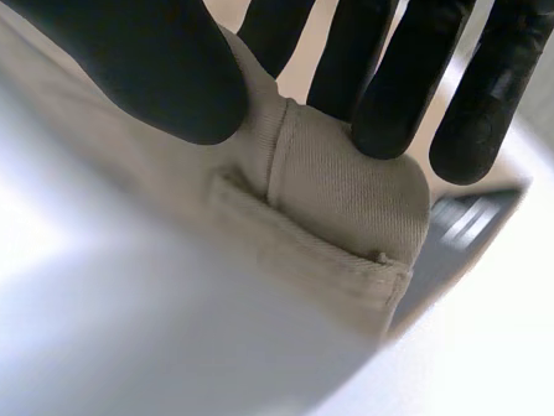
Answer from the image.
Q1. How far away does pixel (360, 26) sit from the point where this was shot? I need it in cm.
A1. 13.4 centimeters

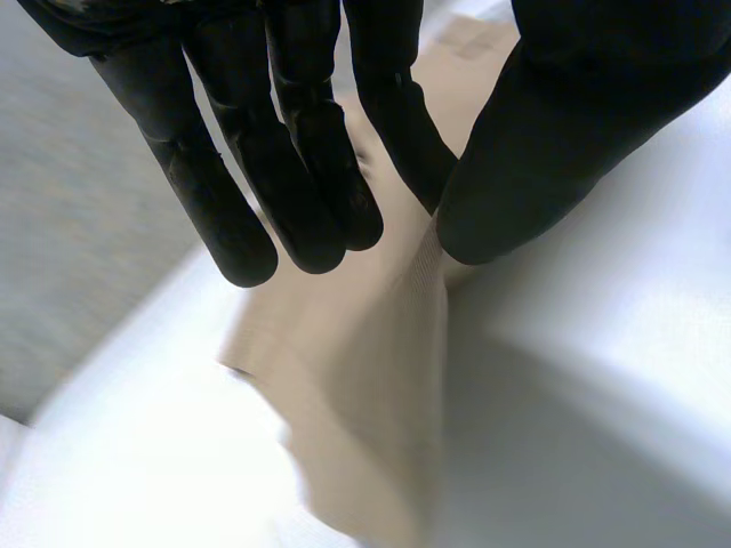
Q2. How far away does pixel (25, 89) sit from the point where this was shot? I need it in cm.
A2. 57.0 centimeters

